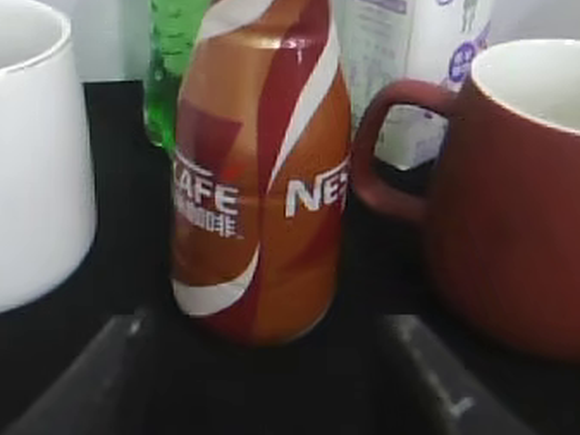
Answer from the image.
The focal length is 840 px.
Need depth of the brown Nestle bottle from the camera. 23.5 cm.
How much distance separates the camera from the spot at pixel (80,18)? 42.3 cm.
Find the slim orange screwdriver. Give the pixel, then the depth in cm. I can't see the slim orange screwdriver here.
